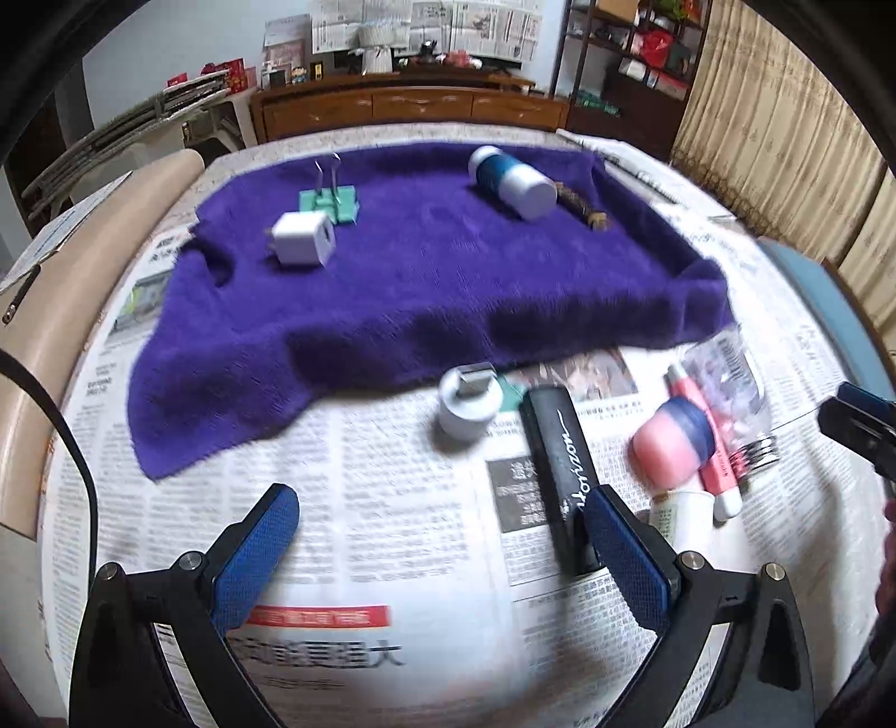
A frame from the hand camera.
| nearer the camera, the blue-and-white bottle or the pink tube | The pink tube |
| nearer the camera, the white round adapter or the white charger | The white round adapter |
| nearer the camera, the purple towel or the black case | The black case |
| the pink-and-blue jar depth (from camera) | 4.8 in |
